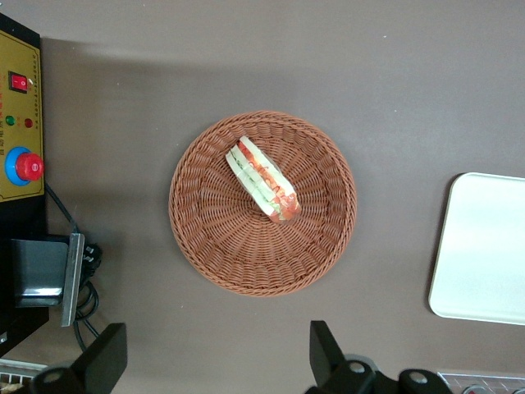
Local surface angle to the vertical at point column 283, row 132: 25°
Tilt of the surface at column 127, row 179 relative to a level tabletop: 0°
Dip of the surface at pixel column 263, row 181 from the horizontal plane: 46°
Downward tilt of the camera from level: 83°
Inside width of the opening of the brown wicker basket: 27.6 centimetres
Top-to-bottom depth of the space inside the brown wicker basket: 4.5 centimetres
